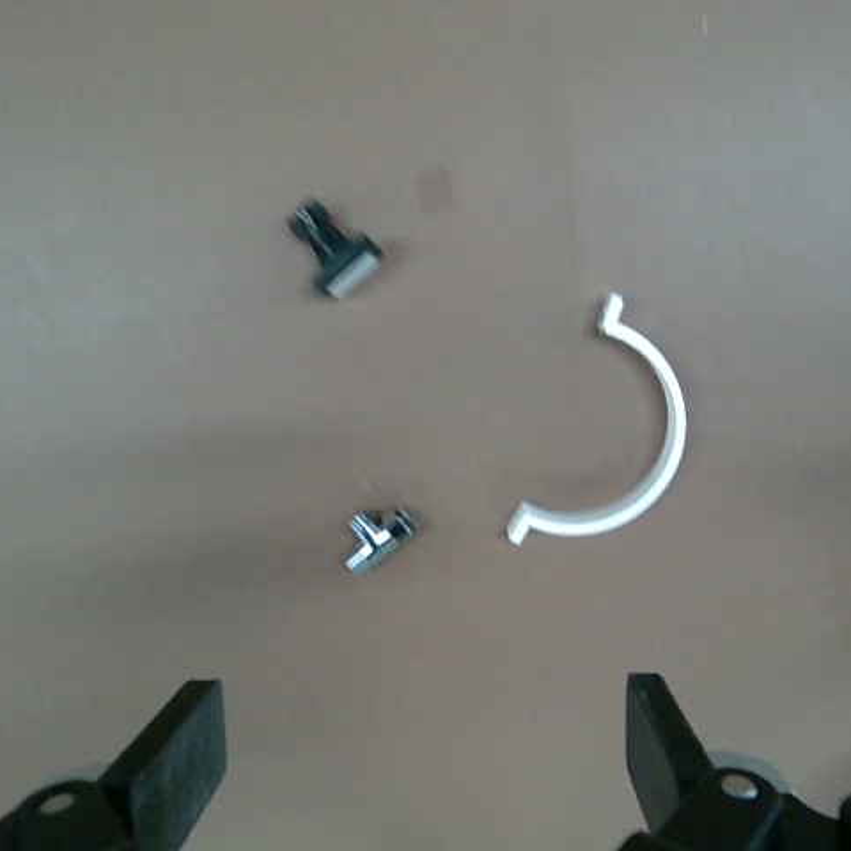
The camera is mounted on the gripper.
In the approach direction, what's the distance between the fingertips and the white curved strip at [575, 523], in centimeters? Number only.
35.4

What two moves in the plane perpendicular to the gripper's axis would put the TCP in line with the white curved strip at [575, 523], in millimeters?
right: 88, down: 38

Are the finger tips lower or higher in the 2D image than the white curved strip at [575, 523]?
lower

